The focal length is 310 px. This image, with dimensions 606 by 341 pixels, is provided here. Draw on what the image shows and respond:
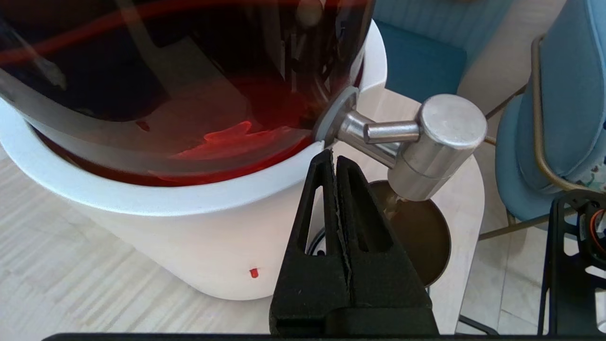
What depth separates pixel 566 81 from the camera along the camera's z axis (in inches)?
25.90

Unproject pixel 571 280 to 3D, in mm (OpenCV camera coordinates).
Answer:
(343, 138, 396)

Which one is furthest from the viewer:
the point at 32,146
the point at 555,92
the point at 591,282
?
the point at 555,92

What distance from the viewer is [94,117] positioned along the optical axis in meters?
0.10

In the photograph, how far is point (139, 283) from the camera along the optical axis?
0.33 m

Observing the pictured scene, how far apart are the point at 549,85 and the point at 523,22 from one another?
282 mm

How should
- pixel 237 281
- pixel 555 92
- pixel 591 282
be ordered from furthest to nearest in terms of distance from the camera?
1. pixel 555 92
2. pixel 591 282
3. pixel 237 281

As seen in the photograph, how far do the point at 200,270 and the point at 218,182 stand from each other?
0.10m

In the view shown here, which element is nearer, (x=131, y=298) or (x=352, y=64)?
(x=352, y=64)

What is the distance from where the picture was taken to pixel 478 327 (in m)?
0.80

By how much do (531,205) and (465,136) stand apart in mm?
820

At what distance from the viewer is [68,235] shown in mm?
356

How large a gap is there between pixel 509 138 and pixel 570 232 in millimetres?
583

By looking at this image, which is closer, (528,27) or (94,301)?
(94,301)

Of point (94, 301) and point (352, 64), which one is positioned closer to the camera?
point (352, 64)

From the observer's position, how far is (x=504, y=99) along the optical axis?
1094 mm

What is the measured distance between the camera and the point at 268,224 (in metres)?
0.15

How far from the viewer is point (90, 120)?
104mm

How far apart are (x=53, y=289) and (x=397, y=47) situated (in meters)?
0.99

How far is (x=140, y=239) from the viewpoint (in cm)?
15.4

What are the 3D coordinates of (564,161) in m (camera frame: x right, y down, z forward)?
(0.525, -0.024, 0.622)

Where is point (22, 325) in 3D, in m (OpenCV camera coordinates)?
(-0.282, 0.152, 0.308)

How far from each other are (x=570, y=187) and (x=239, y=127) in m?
0.76
